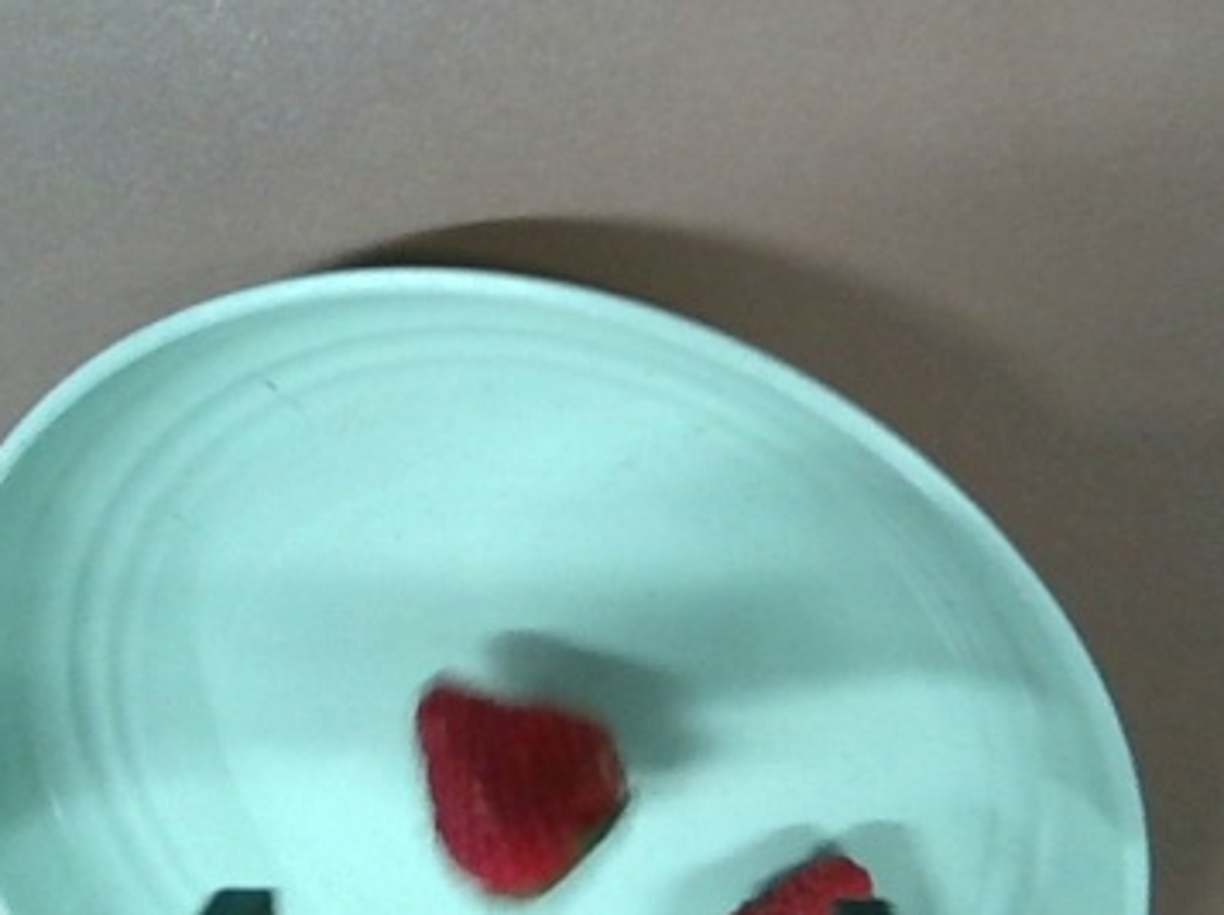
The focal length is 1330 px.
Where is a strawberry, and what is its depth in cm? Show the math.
Position in the image: (522, 776)
Edges: (426, 776), (616, 822)
Size in the image = √((616 − 426)² + (822 − 776)²) = 195 px
Physical size ≈ 3.2 cm
Distance from the camera = focal length × physical size ÷ size in the image = 1330 × 3.2 ÷ 195 = 21.8 cm
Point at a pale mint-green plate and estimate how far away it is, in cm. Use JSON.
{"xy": [330, 488], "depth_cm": 21.5}
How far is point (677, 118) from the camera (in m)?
0.183
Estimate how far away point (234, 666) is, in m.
0.235
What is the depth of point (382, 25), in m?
0.185
